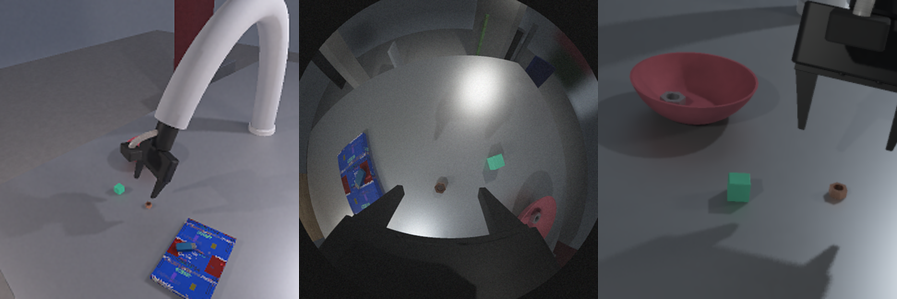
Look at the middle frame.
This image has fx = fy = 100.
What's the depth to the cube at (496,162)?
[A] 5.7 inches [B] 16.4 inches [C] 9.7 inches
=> [A] 5.7 inches
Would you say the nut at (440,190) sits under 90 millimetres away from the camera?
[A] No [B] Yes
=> [A] No
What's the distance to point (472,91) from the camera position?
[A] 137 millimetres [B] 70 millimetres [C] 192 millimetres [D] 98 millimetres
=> [C] 192 millimetres
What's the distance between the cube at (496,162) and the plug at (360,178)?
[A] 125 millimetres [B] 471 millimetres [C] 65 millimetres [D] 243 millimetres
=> [D] 243 millimetres
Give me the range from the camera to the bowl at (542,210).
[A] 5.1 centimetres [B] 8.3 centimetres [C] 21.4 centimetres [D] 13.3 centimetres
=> [D] 13.3 centimetres
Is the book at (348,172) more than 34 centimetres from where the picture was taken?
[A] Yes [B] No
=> [B] No
